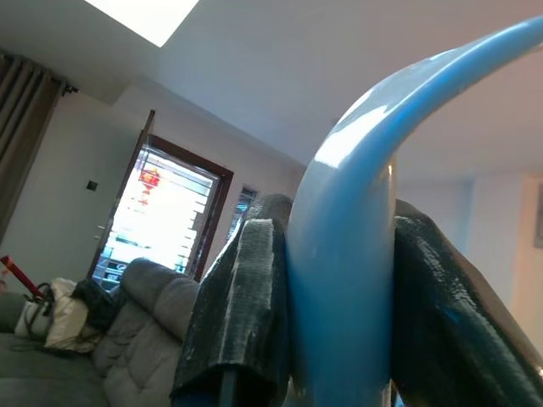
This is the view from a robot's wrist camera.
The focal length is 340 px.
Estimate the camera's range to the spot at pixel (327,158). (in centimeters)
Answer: 6 cm
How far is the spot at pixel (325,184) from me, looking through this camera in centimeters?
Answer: 6 cm
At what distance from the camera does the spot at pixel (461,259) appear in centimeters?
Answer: 6 cm
